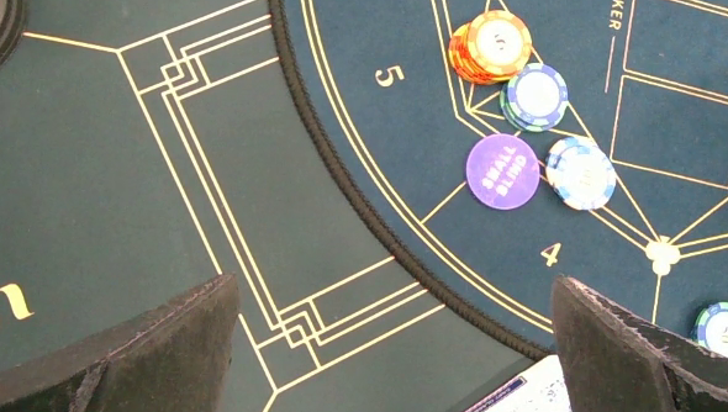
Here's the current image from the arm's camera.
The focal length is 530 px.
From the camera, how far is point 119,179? roughly 31.8 cm
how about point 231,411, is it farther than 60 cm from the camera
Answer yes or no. no
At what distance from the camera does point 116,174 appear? roughly 31.8 cm
